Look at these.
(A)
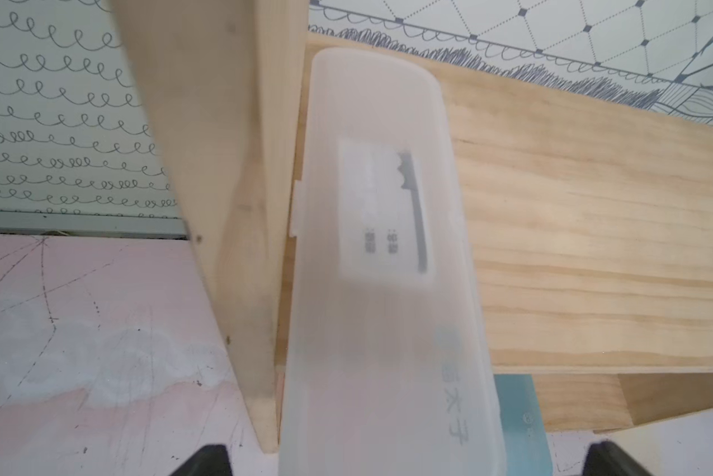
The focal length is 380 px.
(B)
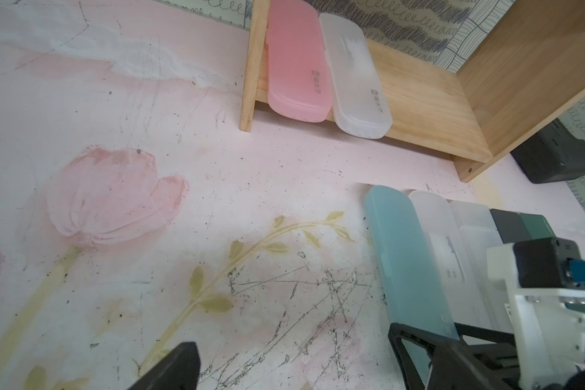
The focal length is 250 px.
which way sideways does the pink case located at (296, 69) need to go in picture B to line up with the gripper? right
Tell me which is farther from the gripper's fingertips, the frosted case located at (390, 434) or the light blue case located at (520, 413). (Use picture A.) the light blue case
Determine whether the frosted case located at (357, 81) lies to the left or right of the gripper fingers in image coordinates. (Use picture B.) right
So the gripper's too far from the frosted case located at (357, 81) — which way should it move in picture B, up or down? up
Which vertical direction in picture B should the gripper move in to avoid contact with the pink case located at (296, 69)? down
